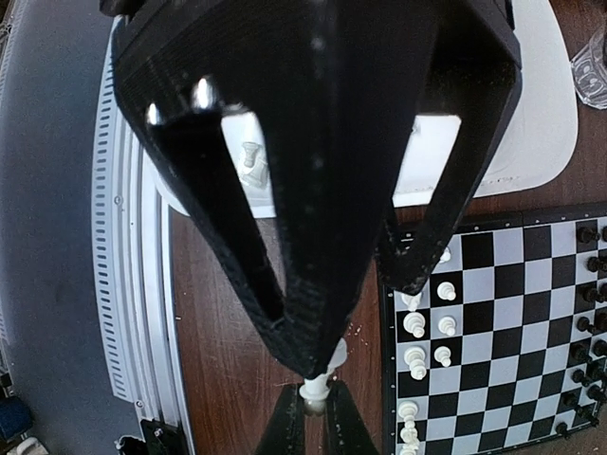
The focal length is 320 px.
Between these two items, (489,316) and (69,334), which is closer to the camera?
(489,316)

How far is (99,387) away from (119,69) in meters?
0.497

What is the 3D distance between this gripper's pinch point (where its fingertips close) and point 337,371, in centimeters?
23.5

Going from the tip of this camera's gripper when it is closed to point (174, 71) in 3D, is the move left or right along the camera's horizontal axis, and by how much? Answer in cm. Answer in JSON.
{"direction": "left", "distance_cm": 2.1}

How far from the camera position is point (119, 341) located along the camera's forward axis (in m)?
0.352

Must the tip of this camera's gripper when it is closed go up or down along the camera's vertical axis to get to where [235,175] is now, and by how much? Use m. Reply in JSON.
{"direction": "up", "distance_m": 0.066}

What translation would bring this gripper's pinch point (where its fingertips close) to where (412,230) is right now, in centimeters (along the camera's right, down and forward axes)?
(8.8, -5.0, 17.8)

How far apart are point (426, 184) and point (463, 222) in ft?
0.156

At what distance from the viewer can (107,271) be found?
1.139 feet

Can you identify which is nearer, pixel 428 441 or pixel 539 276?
pixel 539 276

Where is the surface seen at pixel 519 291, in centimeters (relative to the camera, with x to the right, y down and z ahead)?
(19.7, 6.2, 25.3)

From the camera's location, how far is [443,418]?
0.271 meters

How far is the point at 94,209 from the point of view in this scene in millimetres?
346

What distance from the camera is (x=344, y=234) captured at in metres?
0.041

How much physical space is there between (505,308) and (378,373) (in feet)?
0.460

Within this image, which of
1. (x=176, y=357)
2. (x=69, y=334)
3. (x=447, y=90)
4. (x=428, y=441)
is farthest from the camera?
(x=69, y=334)

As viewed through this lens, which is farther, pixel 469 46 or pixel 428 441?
pixel 428 441

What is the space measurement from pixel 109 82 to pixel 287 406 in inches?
16.91

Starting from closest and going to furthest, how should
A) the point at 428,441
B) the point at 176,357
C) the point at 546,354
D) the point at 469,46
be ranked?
the point at 469,46 < the point at 546,354 < the point at 428,441 < the point at 176,357

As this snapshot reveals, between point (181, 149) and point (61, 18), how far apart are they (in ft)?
1.944

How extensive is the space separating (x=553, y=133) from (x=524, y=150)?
0.043 meters

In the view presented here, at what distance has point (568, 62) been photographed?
0.566 feet

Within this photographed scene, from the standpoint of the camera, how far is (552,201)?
0.256 metres

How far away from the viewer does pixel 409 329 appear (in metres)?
0.264

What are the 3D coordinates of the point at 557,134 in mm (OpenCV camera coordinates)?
(195, -71, 193)

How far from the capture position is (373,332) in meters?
0.297

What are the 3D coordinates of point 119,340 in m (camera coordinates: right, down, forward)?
(-0.245, 0.150, 0.351)
